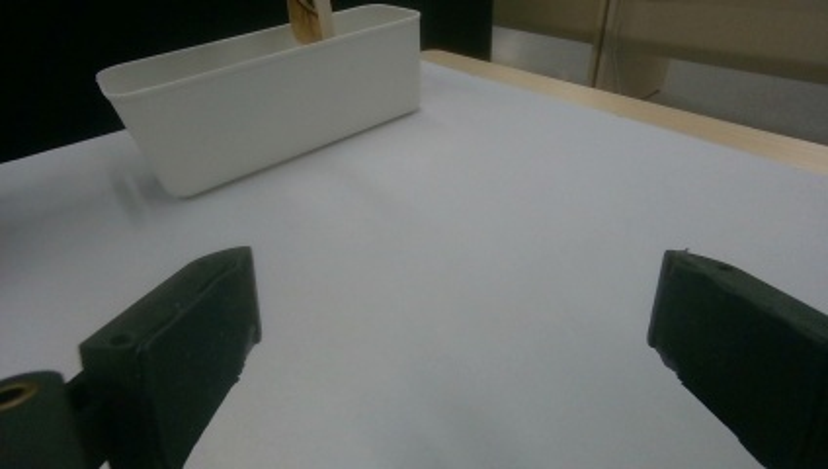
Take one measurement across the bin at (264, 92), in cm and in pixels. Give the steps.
Physical size ≈ 25.9 cm
Edges: (132, 137), (419, 46)
Size in the image = √((419 - 132)² + (137 - 46)²) = 301 px
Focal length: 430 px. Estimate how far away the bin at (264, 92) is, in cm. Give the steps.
Depth = focal length × physical size / size in the image = 430 × 25.9 / 301 = 37.0 cm
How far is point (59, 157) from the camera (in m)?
0.45
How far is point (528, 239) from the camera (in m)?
0.28
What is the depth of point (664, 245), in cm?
26.4
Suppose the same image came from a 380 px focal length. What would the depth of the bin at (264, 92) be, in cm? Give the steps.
Depth = focal length × physical size / size in the image = 380 × 25.9 / 301 = 32.7 cm
